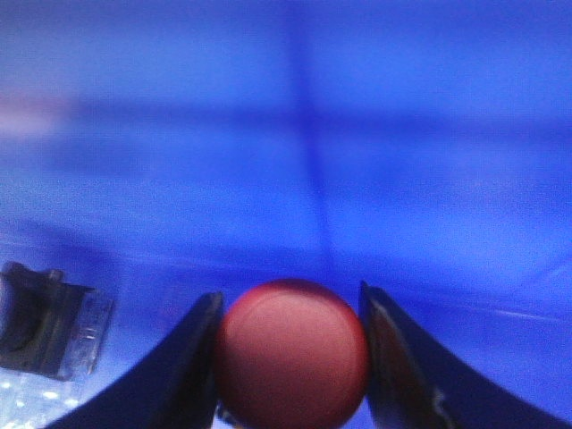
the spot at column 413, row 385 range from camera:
2.9 inches.
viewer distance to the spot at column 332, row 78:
2.8 inches.
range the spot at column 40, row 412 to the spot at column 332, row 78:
7.5 inches.
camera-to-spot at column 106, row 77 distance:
3.2 inches.
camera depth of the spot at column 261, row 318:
3.8 inches.
